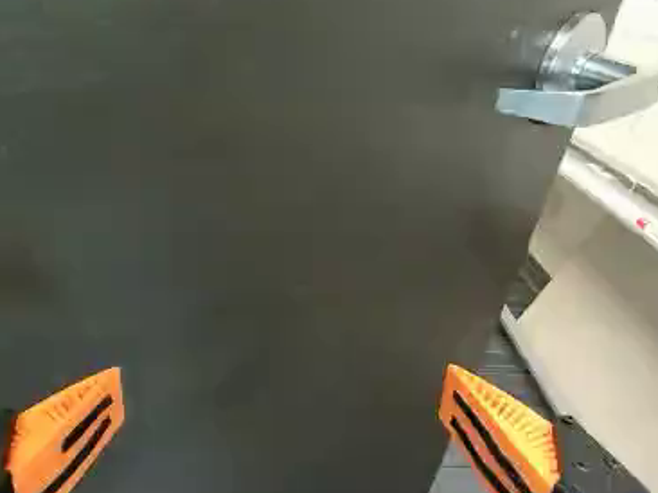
(1) Would you say the ajar door seen at (132, 191) is behind pixel (310, 218), depth-wise, from the camera's view?
Solution: no
(2) In this picture, how far from the camera is pixel (538, 403) (cm)? Just the number.
Solution: 138.5
(3) Which is the closer of the two, pixel (588, 98) or pixel (624, 429)?
Solution: pixel (588, 98)
(4) Who's closer to the camera, pixel (295, 288) or pixel (551, 326)?
Solution: pixel (295, 288)
